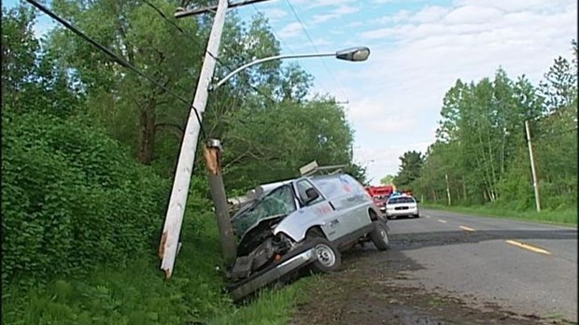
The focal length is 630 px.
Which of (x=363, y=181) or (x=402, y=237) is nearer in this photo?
(x=402, y=237)

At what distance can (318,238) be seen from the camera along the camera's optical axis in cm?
1197

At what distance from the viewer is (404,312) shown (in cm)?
773

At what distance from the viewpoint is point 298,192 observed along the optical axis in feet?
43.4

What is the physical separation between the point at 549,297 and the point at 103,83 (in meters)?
15.5

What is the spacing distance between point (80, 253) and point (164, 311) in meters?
1.39

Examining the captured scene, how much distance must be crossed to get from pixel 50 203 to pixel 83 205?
558mm

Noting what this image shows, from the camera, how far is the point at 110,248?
8898 millimetres

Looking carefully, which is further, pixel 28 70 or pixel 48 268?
pixel 28 70

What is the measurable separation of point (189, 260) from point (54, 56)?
739 cm

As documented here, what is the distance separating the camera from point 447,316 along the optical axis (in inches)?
291

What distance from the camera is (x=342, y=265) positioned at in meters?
12.7

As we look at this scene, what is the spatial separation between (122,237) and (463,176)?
6.37m

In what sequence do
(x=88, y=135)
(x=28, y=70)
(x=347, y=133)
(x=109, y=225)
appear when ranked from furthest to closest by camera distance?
(x=347, y=133) → (x=28, y=70) → (x=88, y=135) → (x=109, y=225)

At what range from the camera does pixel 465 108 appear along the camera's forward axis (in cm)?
702

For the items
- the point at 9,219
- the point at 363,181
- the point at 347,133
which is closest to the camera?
the point at 9,219

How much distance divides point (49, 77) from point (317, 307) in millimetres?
10263

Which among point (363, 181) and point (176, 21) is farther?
point (363, 181)

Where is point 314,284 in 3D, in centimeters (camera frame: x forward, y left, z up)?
(1028, -40, -198)

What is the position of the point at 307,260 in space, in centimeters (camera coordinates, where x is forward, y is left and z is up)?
(1112, -32, -172)

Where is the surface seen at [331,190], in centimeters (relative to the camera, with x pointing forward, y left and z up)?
(1382, -93, -60)

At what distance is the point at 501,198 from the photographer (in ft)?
15.2

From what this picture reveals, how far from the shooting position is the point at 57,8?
909 inches
